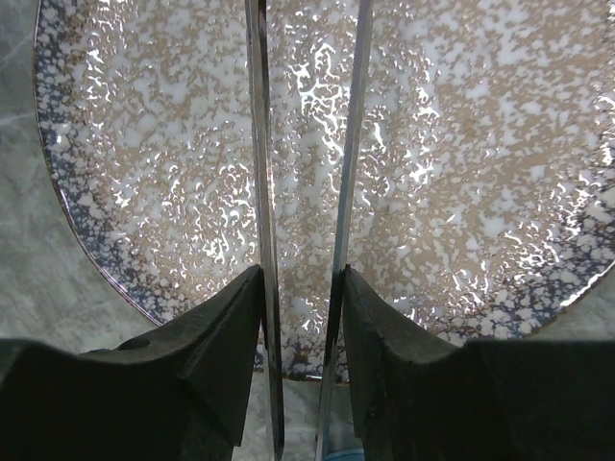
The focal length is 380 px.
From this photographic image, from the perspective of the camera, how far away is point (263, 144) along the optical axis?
172 mm

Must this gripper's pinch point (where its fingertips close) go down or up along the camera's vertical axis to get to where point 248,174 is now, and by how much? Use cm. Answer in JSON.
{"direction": "up", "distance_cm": 4.3}

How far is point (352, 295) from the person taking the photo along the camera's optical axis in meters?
0.112

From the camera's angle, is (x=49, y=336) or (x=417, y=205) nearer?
(x=417, y=205)

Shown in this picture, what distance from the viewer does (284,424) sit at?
18.1 centimetres

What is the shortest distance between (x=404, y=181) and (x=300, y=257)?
0.188 ft

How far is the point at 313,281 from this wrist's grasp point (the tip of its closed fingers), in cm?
2.2

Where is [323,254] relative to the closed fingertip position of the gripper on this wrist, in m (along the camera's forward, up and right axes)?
(0.021, 0.007, 0.009)

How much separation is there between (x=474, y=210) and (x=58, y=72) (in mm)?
200

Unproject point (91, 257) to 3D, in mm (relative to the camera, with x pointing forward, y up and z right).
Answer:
(167, -13, -99)

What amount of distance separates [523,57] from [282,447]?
206 millimetres

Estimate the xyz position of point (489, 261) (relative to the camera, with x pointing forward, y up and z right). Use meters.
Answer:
(0.160, -0.014, 0.074)

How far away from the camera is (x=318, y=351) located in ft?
0.532

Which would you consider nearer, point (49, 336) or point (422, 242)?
point (422, 242)

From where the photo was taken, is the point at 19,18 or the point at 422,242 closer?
the point at 422,242

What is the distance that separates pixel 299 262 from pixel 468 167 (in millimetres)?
85

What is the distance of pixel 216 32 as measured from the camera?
0.175 m

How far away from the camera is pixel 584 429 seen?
2.9 cm

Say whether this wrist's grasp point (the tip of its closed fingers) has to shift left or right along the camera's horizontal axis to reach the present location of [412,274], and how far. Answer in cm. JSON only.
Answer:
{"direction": "right", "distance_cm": 4.8}

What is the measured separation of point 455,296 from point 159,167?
0.147 m

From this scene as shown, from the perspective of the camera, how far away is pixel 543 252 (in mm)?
155

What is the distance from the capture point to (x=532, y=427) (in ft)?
0.096

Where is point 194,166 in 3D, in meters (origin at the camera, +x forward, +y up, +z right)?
(0.177, 0.029, -0.056)

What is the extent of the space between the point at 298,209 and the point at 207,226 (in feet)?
0.144

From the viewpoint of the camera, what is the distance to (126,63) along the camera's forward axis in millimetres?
180
